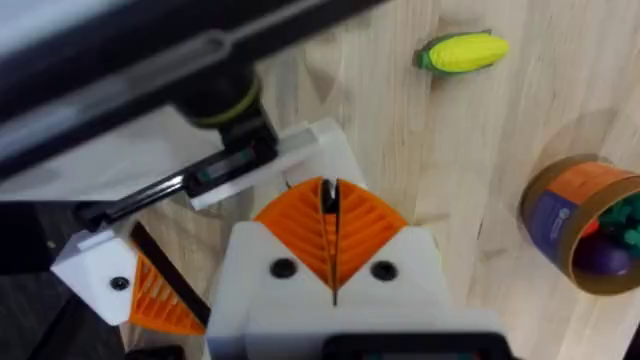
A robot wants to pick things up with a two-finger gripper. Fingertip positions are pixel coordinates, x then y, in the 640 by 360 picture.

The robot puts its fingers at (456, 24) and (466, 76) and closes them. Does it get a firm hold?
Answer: Yes

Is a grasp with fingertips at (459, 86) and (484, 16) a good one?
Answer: Yes

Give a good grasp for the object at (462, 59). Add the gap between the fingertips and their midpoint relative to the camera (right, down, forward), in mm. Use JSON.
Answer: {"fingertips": [[456, 21], [463, 80]], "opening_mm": 58, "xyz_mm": [134, -122, 363]}

